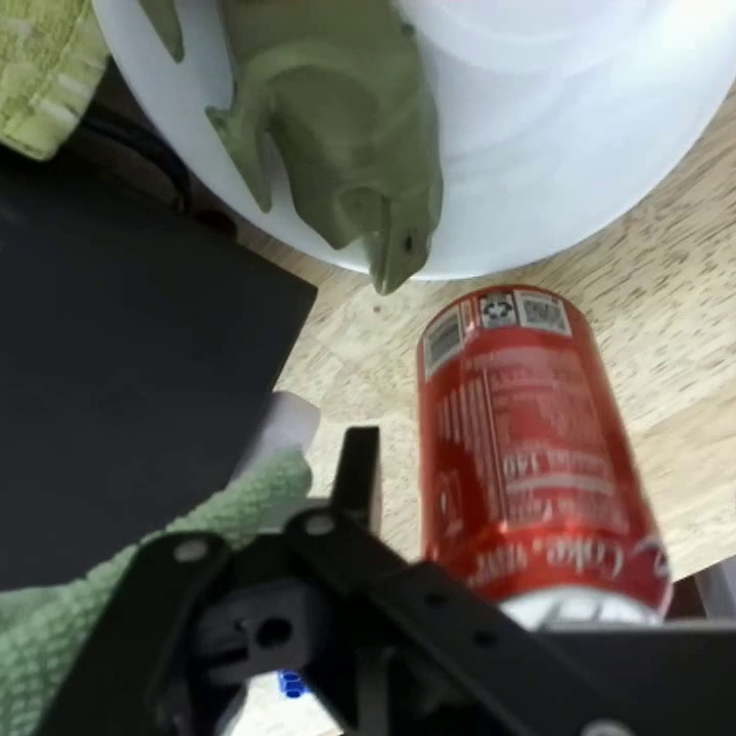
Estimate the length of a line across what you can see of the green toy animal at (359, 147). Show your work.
Actual size ≈ 5.7 cm
Endpoints: (224, 147), (438, 147)
Apparent size = 438 − 224 = 214 px
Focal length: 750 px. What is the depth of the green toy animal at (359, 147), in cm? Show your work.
Distance = focal length × actual size / apparent size = 750 × 5.7 / 214 = 20.0 cm
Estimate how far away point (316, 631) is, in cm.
11.7
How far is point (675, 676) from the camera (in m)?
0.087
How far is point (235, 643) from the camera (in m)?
0.113
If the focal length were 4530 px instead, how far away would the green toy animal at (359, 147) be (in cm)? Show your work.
Distance = focal length × actual size / apparent size = 4530 × 5.7 / 214 = 120.7 cm
